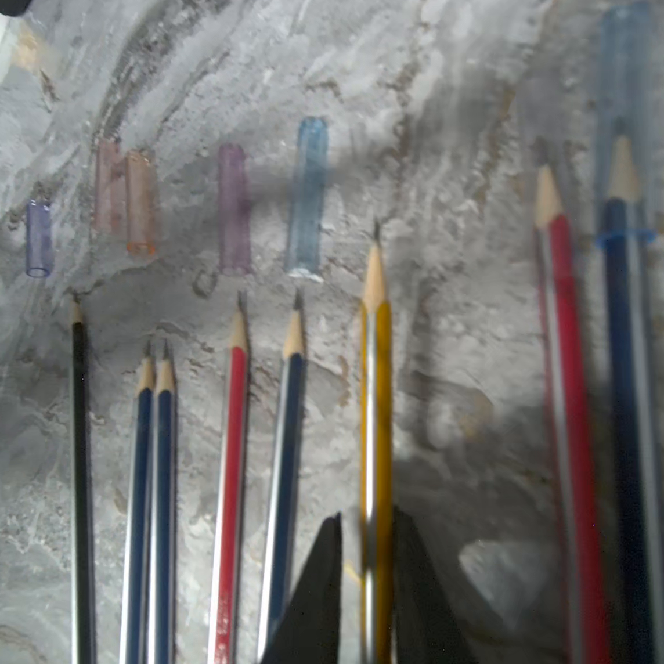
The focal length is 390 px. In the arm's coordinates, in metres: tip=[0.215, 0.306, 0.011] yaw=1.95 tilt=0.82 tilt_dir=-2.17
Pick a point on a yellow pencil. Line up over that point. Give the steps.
Yellow pencil: pixel (374, 303)
Going straight down, the gripper lands at: (376, 541)
Error right in the picture ≈ -0.002 m
Error up in the picture ≈ 0.056 m
Picture right, in the arm's axes = (cos(yaw), sin(yaw)) = (cos(1.95), sin(1.95)) = (-0.370, 0.929)
Picture up, in the arm's axes = (-sin(yaw), cos(yaw)) = (-0.929, -0.370)
Move = error right × picture right + error up × picture up = -0.002 × (-0.370, 0.929) + 0.056 × (-0.929, -0.370) = (-0.051, -0.023) m
Target = tip + move = (0.215, 0.306) + (-0.051, -0.023) = (0.164, 0.283) m
Distance to move = √((-0.051)² + (-0.023)²) = 0.056 m
Lined up before the move (within 0.02 m)? 0.056 ≥ 0.02, so no
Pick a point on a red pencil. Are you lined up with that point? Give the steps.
Red pencil: pixel (227, 531)
Going straight down, the gripper lands at: (376, 541)
Error right in the picture ≈ -0.058 m
Error up in the picture ≈ -0.008 m (measured in the arm's xy plane; from this camera angle, the point appears above the landing spot)
Picture right, in the arm's axes = (cos(yaw), sin(yaw)) = (cos(1.95), sin(1.95)) = (-0.370, 0.929)
Picture up, in the arm's axes = (-sin(yaw), cos(yaw)) = (-0.929, -0.370)
Move = error right × picture right + error up × picture up = -0.058 × (-0.370, 0.929) + (-0.008) × (-0.929, -0.370) = (0.029, -0.051) m
Target = tip + move = (0.215, 0.306) + (0.029, -0.051) = (0.244, 0.255) m
Distance to move = √(0.029² + (-0.051)²) = 0.059 m
Lined up (within 0.02 m)? 0.059 ≥ 0.02, so no
